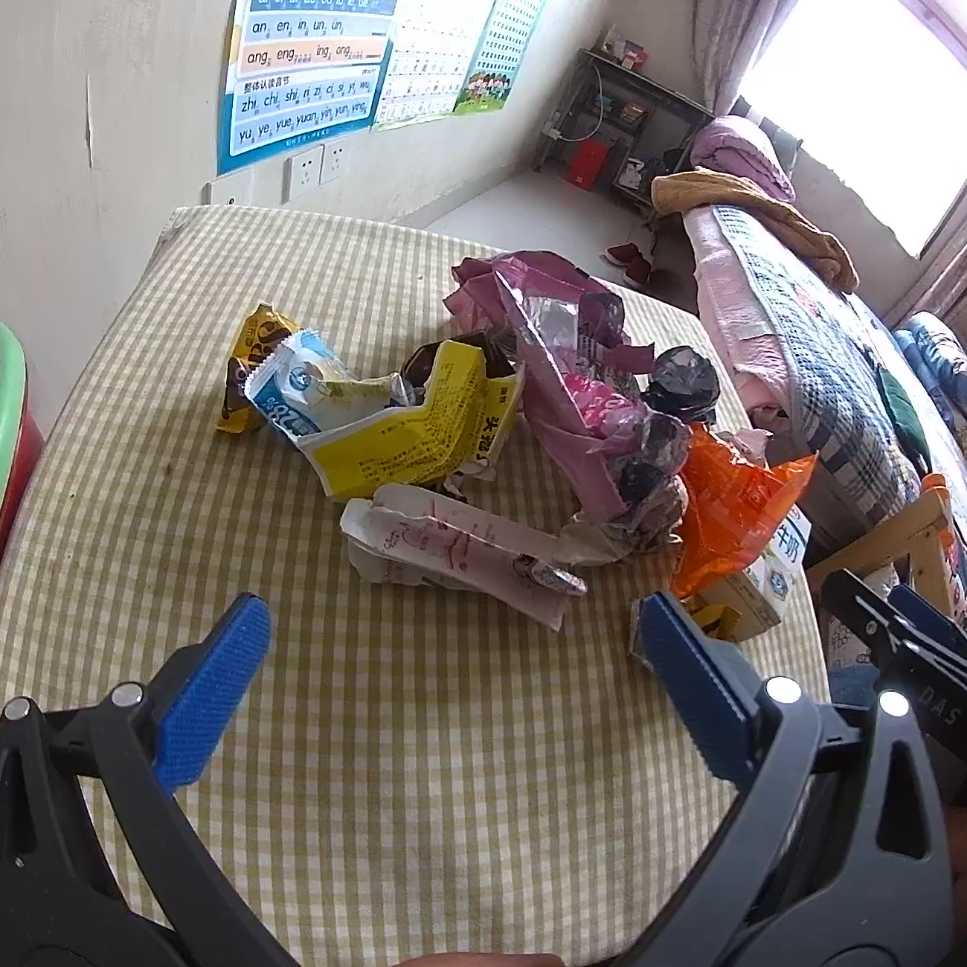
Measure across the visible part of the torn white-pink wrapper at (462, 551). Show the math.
True span: about 10.6 cm
Opposite edges: (340, 519), (583, 584)
Apparent span = sqrt((583 - 340)^2 + (584 - 519)^2) = 252 px
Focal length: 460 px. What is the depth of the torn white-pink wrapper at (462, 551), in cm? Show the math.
Depth = focal length * true span / apparent span = 460 * 10.6 / 252 = 19.3 cm
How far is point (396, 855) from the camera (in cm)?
13.7
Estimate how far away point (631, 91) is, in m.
1.61
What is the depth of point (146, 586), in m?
0.17
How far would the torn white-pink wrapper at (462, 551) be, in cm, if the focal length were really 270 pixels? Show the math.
Depth = focal length * true span / apparent span = 270 * 10.6 / 252 = 11.4 cm
